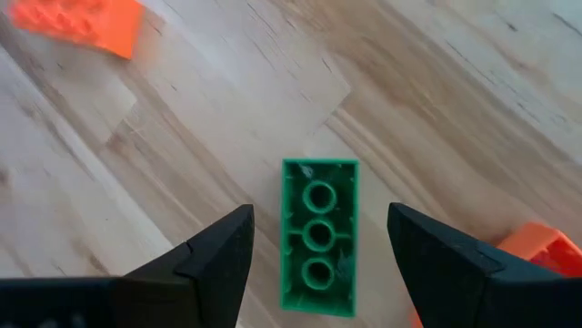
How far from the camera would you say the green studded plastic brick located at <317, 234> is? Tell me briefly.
It's about 12.7 cm away.
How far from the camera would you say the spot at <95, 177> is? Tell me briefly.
The camera is 17.4 cm from the spot at <95, 177>.
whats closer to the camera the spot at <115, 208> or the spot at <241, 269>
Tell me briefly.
Closer: the spot at <241, 269>
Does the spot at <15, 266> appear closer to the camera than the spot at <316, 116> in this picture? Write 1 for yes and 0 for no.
0
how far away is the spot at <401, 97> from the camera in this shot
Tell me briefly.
The depth is 13.6 cm.
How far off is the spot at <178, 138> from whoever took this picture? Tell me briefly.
16.2 cm or so.
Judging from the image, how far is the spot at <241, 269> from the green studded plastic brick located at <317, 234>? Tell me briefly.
4.5 cm
